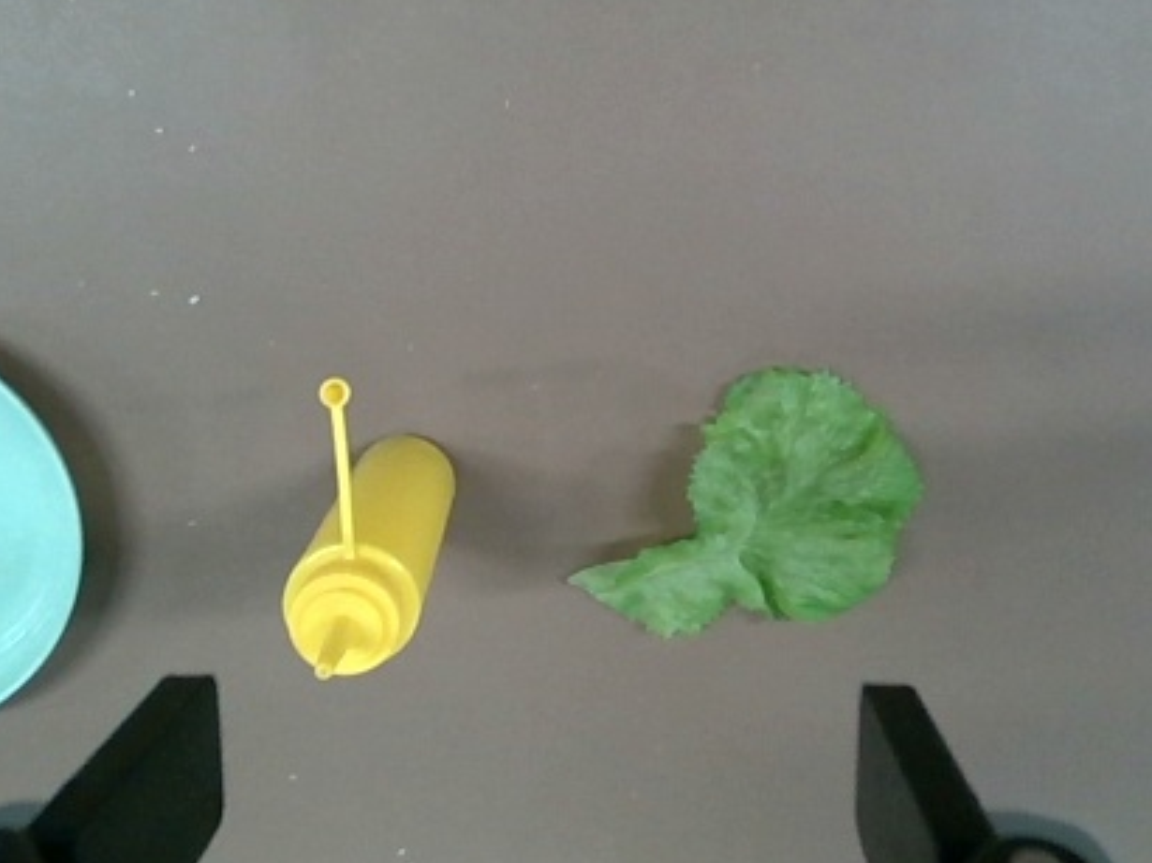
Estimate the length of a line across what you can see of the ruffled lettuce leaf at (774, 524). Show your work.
Actual span ≈ 14.2 cm
Endpoints: (684, 633), (873, 406)
Span in pixels = √((873 − 684)² + (633 − 406)²) = 295 px
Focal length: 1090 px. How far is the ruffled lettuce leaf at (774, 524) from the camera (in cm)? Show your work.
Depth = focal length × actual span ÷ span in pixels = 1090 × 14.2 ÷ 295 = 52.5 cm
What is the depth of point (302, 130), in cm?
48.7
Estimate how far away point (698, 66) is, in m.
0.492
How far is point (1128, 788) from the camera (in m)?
0.563
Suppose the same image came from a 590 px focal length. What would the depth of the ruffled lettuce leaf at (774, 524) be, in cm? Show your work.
Depth = focal length × actual span ÷ span in pixels = 590 × 14.2 ÷ 295 = 28.4 cm
